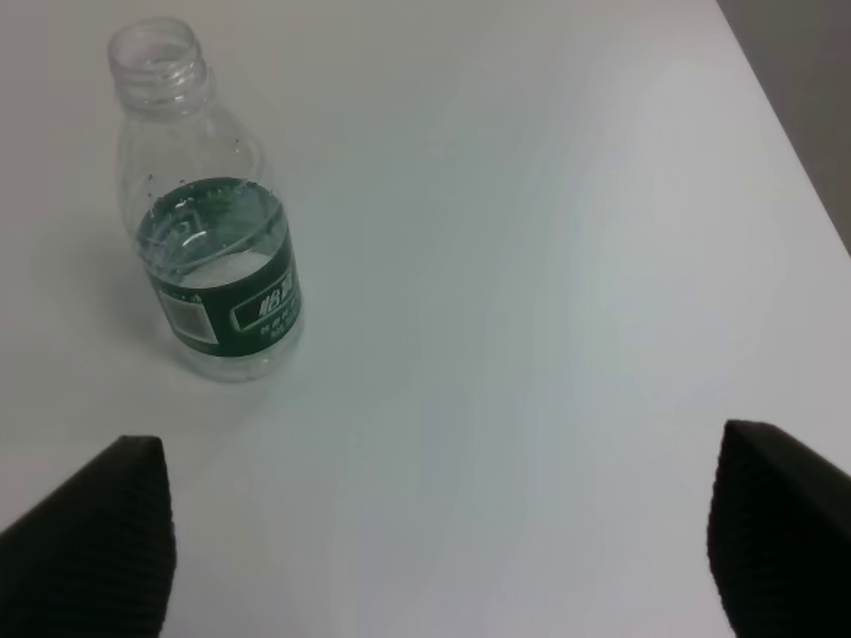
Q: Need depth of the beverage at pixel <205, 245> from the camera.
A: About 324 mm.
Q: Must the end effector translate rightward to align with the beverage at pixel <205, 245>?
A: No.
